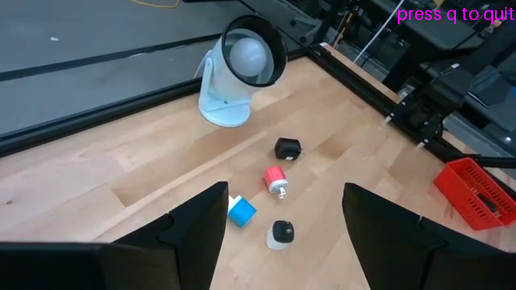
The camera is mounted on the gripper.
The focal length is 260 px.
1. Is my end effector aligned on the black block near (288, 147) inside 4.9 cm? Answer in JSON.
{"value": false}
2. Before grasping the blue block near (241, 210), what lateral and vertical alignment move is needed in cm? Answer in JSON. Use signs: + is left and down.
{"left_cm": 3.7, "down_cm": 15.1}
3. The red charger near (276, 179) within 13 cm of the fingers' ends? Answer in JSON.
{"value": false}
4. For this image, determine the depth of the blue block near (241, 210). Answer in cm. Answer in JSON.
{"value_cm": 36.2}
